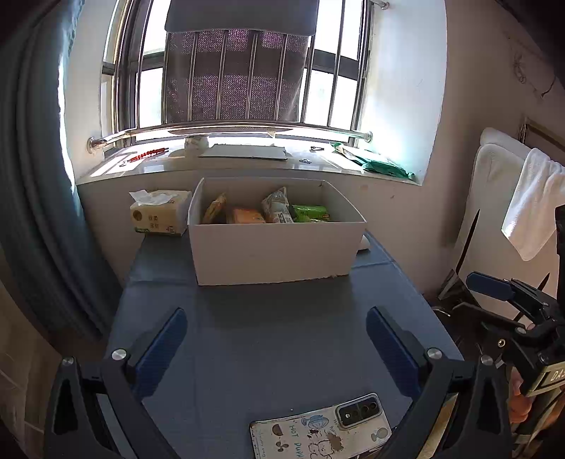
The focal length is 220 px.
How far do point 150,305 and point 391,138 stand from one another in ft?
3.392

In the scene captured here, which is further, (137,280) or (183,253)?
(183,253)

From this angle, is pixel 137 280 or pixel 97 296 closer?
pixel 137 280

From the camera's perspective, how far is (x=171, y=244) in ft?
1.416

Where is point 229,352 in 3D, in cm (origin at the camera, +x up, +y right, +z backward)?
(-14.4, -6.5, -26.1)

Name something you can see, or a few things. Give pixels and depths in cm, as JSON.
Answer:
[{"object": "cartoon case", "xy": [321, 427], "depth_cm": 17.6}, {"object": "tissue pack", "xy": [159, 214], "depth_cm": 41.9}, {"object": "white cardboard box", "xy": [275, 251], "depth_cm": 33.1}, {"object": "windowsill", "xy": [247, 164], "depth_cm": 55.8}]

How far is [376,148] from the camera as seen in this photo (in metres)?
0.910

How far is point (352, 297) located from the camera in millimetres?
363

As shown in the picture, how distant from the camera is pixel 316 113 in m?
0.865

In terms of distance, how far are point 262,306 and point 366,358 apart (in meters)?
0.180

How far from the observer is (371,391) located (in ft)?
0.725

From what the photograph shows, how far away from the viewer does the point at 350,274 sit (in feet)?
1.355

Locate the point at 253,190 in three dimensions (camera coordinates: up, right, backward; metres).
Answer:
(0.121, -0.056, -0.472)

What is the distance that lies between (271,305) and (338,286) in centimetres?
13.1

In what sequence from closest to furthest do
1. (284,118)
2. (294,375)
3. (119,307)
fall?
1. (294,375)
2. (119,307)
3. (284,118)

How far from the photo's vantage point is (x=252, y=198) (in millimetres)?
482

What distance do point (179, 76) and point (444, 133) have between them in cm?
108.5

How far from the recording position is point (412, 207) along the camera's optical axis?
0.714 m
